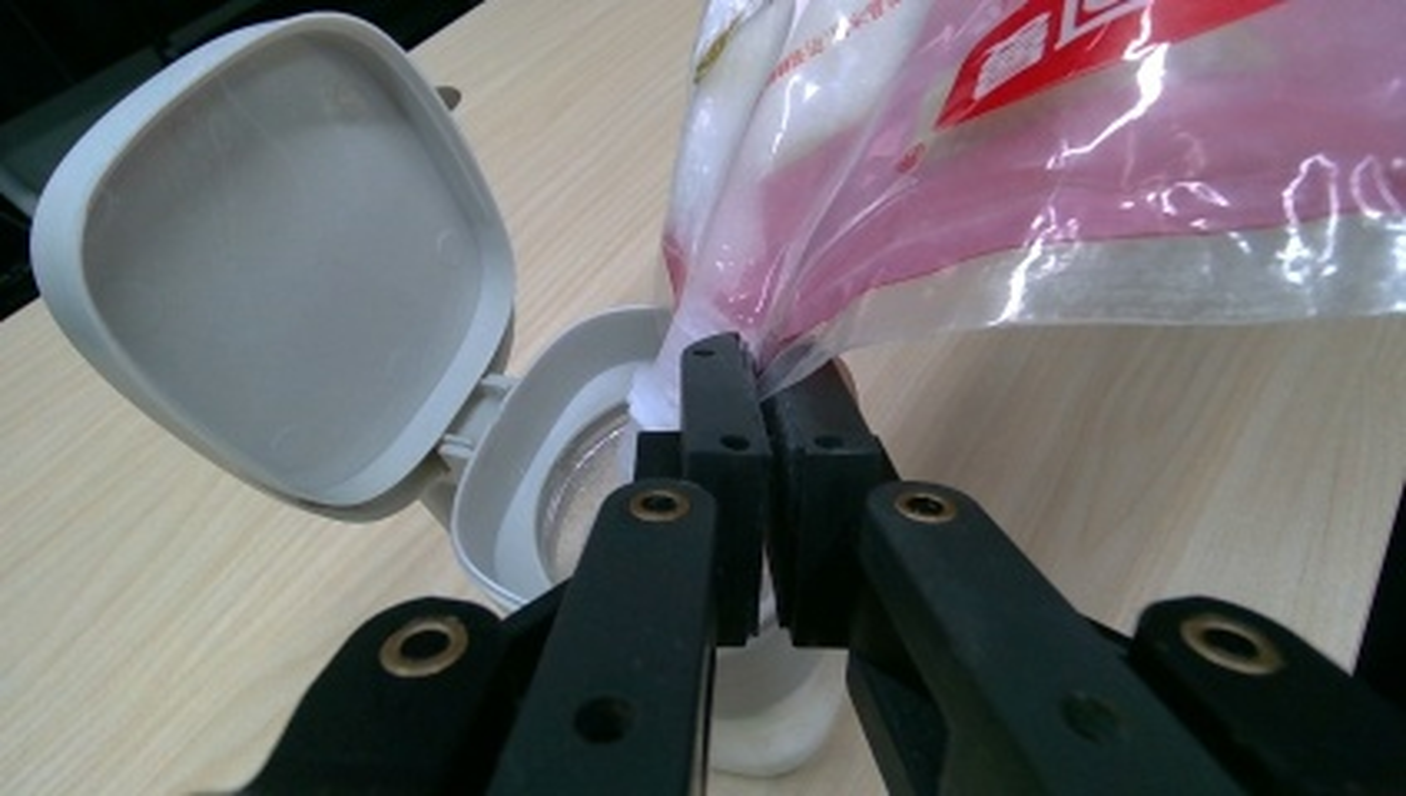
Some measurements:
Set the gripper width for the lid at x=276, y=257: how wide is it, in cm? 7.5 cm
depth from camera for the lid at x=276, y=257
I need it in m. 0.120 m
